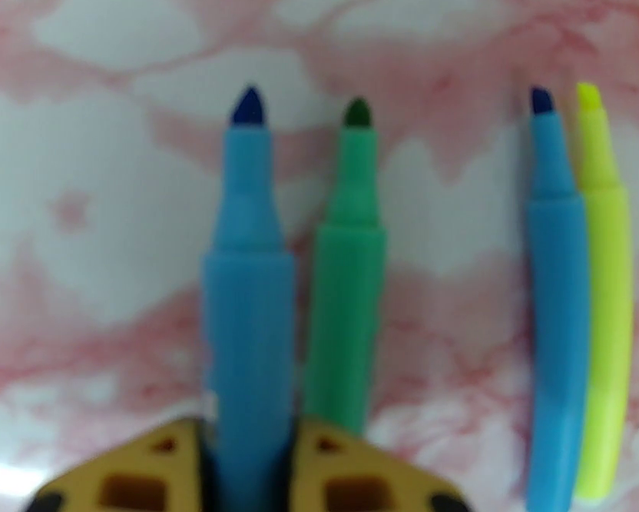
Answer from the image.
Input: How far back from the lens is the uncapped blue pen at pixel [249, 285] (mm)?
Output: 71 millimeters.
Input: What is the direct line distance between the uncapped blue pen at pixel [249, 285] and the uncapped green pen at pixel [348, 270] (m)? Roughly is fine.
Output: 0.03 meters.
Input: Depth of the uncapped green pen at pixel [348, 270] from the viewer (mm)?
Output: 101 millimeters.
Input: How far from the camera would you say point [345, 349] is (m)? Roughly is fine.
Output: 0.10 meters.
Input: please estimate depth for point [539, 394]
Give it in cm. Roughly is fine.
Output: 12 centimeters.
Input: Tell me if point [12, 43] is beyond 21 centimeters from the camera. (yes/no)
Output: No.
